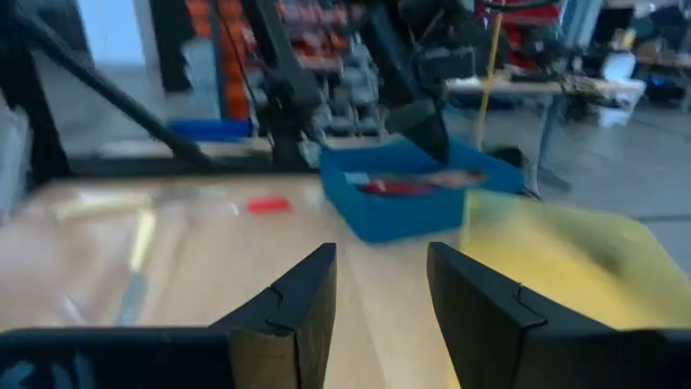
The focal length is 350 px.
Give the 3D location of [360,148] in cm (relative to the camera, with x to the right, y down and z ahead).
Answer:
(2.0, -7.7, 56.9)

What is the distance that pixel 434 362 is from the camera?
0.289 m

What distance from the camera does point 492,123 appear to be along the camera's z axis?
3909 mm

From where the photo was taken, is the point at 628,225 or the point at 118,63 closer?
the point at 628,225

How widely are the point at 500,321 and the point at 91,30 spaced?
555.2 centimetres

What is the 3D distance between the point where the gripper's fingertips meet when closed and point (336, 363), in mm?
212

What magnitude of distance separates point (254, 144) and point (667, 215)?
3.029 meters

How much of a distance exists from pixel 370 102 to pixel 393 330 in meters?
2.029

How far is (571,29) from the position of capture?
4586mm

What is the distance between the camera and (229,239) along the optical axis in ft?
1.401

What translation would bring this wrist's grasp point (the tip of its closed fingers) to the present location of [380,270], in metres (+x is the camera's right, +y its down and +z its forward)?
(0.026, 0.065, 0.282)

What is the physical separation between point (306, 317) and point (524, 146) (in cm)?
373.5

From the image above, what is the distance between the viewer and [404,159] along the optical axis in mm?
610

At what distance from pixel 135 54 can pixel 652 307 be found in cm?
532.9

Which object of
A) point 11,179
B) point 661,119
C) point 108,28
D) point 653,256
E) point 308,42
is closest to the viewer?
point 653,256

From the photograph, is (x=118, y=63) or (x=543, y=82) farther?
(x=118, y=63)

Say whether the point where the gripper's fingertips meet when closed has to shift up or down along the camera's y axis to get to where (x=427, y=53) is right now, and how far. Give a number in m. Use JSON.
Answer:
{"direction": "up", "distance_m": 0.189}

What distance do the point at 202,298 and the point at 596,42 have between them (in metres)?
5.710

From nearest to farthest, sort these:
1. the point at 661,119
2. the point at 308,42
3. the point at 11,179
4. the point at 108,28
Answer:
the point at 11,179
the point at 308,42
the point at 108,28
the point at 661,119

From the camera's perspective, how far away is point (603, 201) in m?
2.599

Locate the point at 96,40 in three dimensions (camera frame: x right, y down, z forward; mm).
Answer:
(-3087, -1909, 4229)

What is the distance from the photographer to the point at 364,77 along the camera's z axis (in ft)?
7.020

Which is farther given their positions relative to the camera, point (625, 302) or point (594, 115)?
point (594, 115)

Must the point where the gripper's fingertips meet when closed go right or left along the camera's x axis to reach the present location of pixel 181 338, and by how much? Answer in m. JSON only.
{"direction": "left", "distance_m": 0.027}

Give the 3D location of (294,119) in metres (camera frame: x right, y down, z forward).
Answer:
(-0.088, -0.126, 0.572)

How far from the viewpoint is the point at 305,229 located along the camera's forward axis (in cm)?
45.6

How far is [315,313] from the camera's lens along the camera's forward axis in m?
0.072
